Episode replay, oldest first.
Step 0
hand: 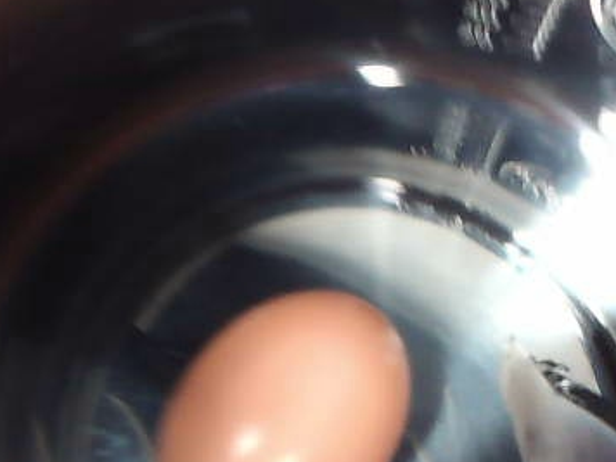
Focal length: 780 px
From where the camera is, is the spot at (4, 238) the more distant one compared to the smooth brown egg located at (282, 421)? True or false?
True
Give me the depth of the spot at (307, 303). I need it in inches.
6.1 inches
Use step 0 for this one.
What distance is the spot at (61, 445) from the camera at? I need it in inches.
7.3 inches
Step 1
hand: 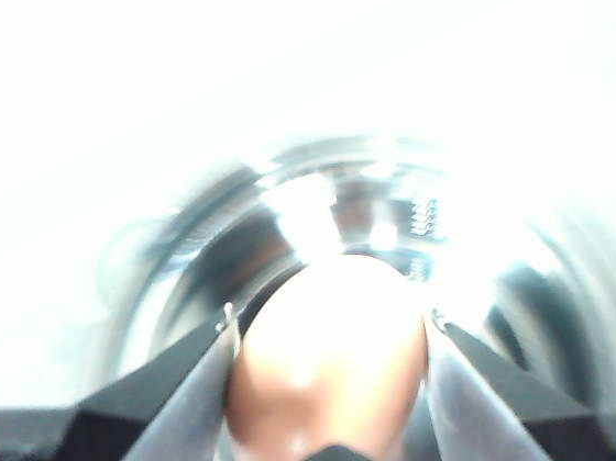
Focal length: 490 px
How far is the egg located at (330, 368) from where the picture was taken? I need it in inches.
4.2 inches
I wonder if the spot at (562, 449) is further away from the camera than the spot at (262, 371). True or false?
False
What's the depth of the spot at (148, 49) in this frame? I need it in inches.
19.7 inches
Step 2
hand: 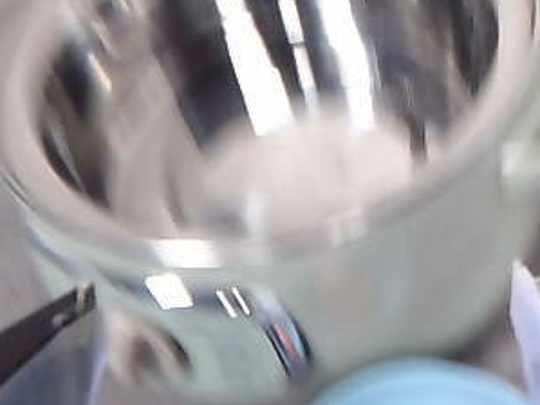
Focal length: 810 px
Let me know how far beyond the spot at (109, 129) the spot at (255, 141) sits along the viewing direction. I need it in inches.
2.5 inches
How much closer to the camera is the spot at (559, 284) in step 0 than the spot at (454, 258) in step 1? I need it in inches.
2.9 inches
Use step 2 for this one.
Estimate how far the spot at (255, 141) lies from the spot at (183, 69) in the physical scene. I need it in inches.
2.4 inches
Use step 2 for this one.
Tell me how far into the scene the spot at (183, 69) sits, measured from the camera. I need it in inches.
16.4 inches
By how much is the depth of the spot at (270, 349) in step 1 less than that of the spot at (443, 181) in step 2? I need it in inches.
6.5 inches
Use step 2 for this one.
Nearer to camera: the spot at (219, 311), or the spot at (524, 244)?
The spot at (219, 311)
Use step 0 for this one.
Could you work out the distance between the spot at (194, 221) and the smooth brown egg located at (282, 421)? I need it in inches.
2.9 inches
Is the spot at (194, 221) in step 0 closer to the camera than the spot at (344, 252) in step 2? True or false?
True
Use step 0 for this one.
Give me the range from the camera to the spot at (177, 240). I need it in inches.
7.9 inches
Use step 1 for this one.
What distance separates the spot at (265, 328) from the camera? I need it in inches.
4.7 inches
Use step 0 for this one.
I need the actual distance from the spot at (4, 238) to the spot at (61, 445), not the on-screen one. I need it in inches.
2.1 inches
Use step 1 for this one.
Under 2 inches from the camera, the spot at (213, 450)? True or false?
False
